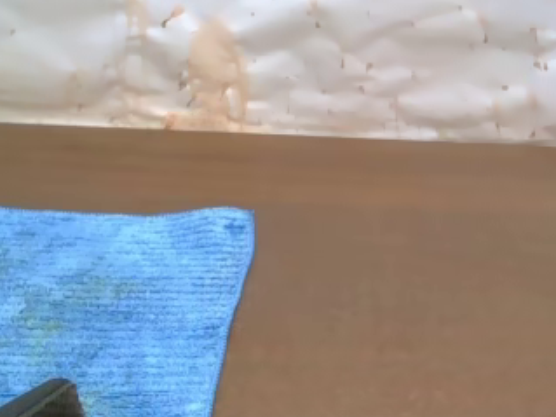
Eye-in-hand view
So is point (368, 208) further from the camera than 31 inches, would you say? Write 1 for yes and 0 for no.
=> 0
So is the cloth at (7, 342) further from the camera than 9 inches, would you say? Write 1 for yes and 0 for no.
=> 1
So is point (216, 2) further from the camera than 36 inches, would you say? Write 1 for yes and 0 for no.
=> 0
